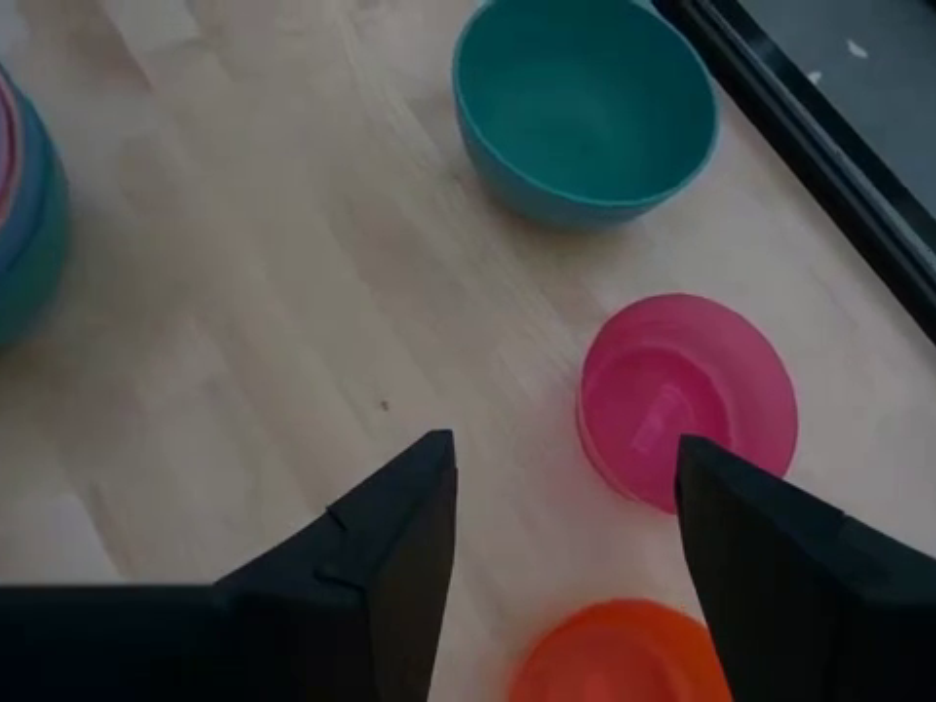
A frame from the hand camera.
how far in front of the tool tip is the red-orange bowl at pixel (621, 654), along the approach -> Approx. 5.9 inches.
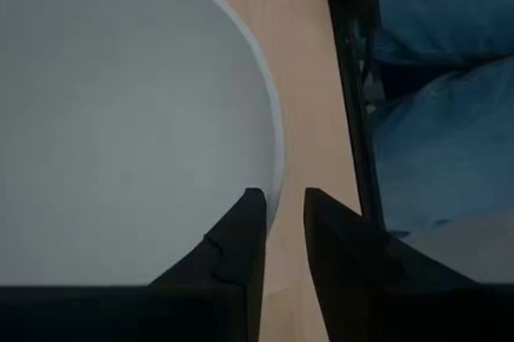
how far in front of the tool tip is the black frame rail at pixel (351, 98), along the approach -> Approx. 8.8 inches.
